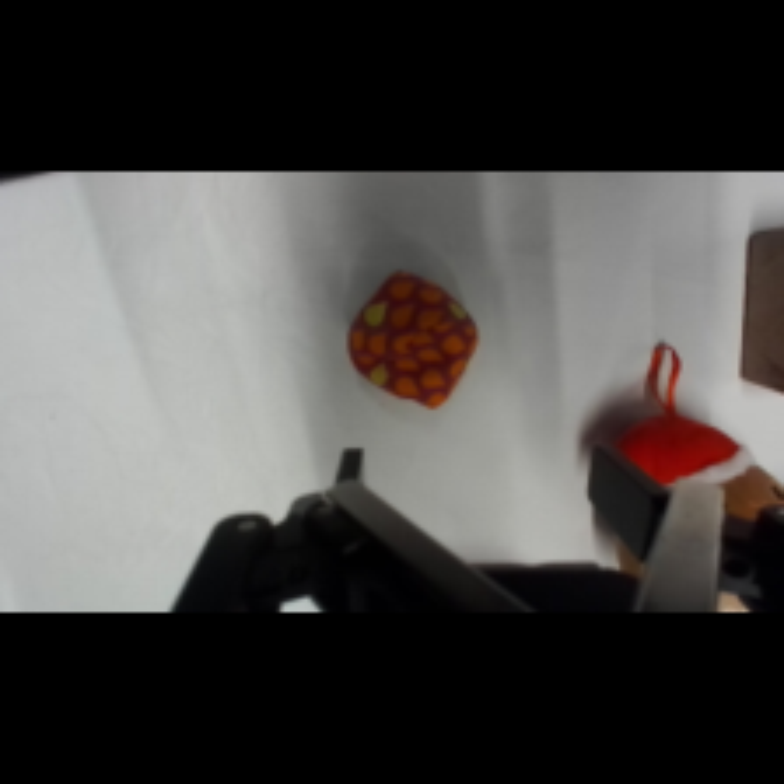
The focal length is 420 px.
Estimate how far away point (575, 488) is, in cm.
28.3
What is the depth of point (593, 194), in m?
0.234
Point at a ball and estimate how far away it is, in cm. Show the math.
Pixel: (414, 341)
Edge pixels: (361, 308), (463, 369)
Size in pixels = √((463 − 361)² + (369 − 308)²) = 119 px
Actual size ≈ 6.0 cm
Distance = focal length × actual size ÷ size in pixels = 420 × 6.0 ÷ 119 = 21.2 cm
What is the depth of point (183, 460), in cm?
27.7
